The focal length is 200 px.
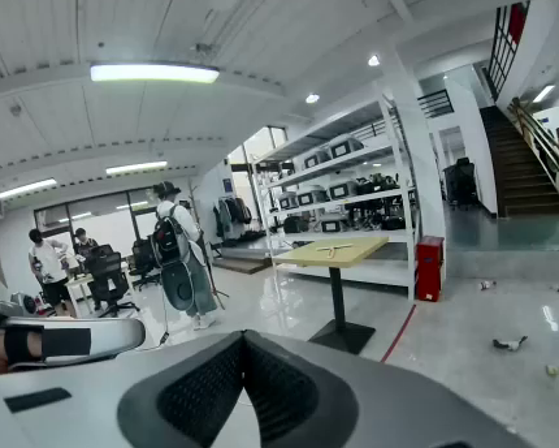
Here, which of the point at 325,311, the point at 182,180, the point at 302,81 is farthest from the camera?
the point at 182,180

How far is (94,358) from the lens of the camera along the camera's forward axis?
7.9 centimetres

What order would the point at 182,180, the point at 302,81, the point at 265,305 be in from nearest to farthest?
the point at 265,305, the point at 302,81, the point at 182,180

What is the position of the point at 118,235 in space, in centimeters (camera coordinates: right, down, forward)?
(-401.2, 22.3, 395.9)

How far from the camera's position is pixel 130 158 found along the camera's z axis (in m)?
3.27

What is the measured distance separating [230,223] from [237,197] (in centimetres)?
96.7

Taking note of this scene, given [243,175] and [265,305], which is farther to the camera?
[243,175]

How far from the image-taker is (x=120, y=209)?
4051 millimetres

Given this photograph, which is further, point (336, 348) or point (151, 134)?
point (151, 134)

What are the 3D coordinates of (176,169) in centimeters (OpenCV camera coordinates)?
(-289.0, -158.8, 503.1)

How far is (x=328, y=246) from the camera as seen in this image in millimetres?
1381

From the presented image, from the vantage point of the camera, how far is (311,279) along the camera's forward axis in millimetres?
2708

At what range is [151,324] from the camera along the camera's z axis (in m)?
1.94

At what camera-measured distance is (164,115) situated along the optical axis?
244.8 centimetres

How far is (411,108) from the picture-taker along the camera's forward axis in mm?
1689

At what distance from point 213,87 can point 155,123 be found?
111.3cm

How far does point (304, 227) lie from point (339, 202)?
101.4 centimetres

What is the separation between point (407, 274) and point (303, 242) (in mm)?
1363

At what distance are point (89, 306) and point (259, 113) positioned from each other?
15.287 feet

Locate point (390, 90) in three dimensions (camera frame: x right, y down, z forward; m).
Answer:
(1.191, -1.386, 1.774)

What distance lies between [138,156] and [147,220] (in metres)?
1.91

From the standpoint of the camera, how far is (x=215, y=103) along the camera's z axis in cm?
266.2

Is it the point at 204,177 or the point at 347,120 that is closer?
the point at 347,120
